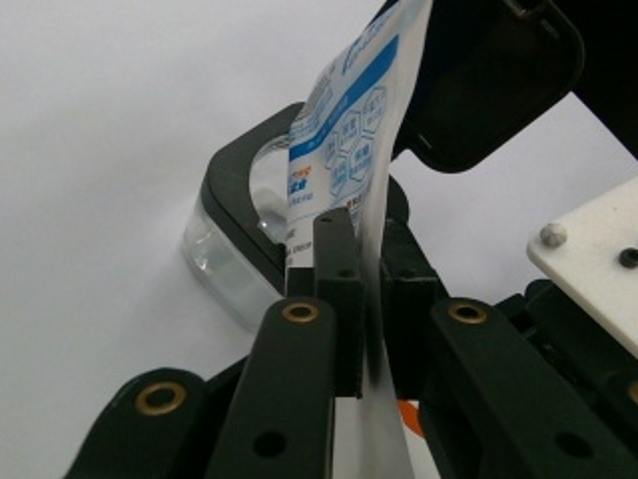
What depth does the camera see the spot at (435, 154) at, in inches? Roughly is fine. 8 inches
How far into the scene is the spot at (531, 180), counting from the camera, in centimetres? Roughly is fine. 37 centimetres
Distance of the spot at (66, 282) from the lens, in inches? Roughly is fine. 8 inches
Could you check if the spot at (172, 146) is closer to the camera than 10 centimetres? no
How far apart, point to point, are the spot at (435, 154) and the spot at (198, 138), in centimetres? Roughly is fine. 14 centimetres
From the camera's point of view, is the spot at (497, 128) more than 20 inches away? no
